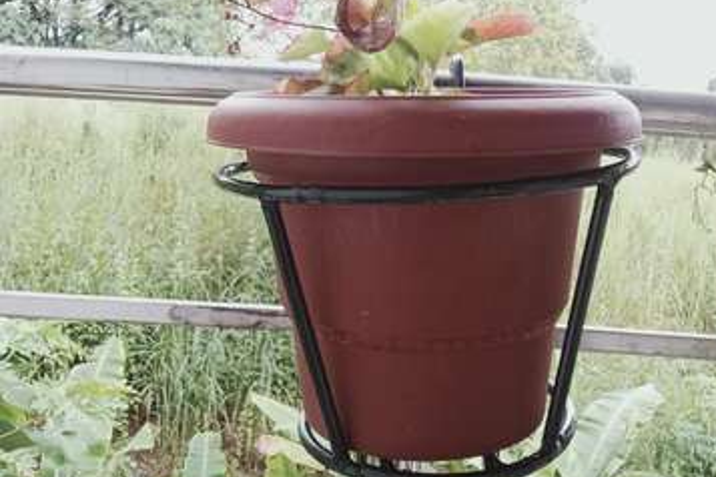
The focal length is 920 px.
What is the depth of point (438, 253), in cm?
49.7
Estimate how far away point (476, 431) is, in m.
0.520
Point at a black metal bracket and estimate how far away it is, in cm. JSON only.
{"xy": [319, 377], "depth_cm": 52.5}
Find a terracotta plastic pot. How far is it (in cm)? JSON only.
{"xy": [430, 265], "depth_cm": 49.7}
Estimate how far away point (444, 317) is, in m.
0.500
